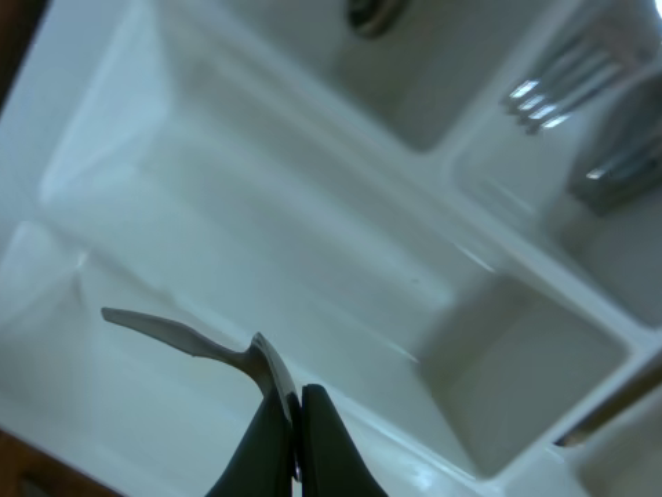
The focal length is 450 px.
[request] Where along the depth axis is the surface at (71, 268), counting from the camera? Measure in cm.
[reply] 19.2 cm
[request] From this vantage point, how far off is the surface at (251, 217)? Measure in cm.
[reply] 19.0 cm
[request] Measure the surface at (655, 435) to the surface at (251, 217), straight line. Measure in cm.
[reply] 21.6 cm
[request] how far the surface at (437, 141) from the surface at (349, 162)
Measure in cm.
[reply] 4.9 cm
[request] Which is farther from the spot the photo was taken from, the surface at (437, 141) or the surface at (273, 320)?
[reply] the surface at (273, 320)
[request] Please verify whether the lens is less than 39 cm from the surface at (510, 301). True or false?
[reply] true
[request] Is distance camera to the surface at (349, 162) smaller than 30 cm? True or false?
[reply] true
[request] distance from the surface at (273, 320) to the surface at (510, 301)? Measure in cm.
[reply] 10.6 cm
